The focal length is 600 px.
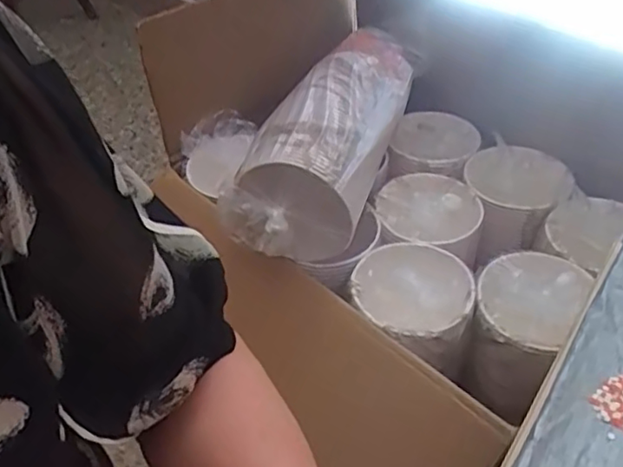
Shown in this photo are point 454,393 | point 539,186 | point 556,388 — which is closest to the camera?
point 556,388

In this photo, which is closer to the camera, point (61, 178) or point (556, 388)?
point (61, 178)

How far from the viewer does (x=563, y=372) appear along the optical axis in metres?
0.476

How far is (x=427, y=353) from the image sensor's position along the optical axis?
75.3 centimetres

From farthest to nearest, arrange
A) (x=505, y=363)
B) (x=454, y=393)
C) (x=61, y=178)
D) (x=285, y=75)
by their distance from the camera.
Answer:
(x=285, y=75) > (x=505, y=363) > (x=454, y=393) > (x=61, y=178)

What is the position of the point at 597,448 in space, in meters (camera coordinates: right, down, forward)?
(0.208, 0.156, 0.437)

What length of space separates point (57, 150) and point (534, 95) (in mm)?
909

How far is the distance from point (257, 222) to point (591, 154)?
2.121 ft

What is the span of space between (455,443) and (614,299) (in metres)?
0.255

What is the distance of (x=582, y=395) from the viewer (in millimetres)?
466

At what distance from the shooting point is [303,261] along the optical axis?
82.8 cm

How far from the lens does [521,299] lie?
0.776m

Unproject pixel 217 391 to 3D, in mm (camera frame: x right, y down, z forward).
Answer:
(-51, 86, 326)

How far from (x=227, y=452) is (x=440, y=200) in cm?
66.5

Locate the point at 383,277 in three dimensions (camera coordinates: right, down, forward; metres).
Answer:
(0.099, 0.060, 0.816)

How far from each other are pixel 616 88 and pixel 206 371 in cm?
77.7

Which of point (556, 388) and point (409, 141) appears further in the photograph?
point (409, 141)

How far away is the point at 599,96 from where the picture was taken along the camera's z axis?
903 millimetres

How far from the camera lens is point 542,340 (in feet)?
2.413

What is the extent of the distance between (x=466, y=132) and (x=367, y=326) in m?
0.415

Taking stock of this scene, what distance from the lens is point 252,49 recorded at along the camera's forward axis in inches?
60.66

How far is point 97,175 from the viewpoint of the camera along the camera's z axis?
266mm

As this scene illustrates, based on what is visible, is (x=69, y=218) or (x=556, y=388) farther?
(x=556, y=388)
